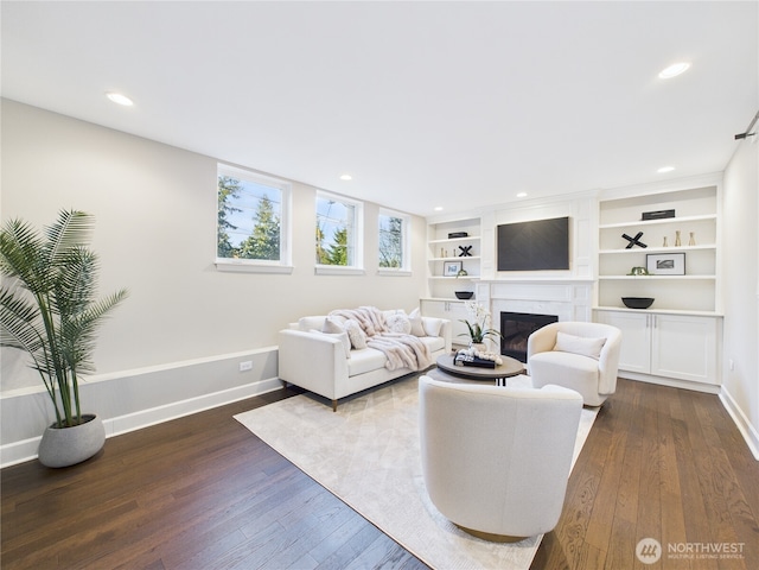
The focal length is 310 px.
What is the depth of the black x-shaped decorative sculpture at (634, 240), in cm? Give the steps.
Edge pixels: (621, 235), (647, 246)
Physical size ≈ 38.0 cm
Size in the image = √((647 − 621)² + (246 − 235)²) = 28 px
Depth = focal length × physical size ÷ size in the image = 310 × 38.0 ÷ 28 = 420.7 cm
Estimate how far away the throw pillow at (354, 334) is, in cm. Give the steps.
Edge pixels: (351, 318), (362, 349)
Physical size ≈ 37.4 cm
Size in the image = √((362 − 351)² + (349 − 318)²) = 33 px
Depth = focal length × physical size ÷ size in the image = 310 × 37.4 ÷ 33 = 351.3 cm
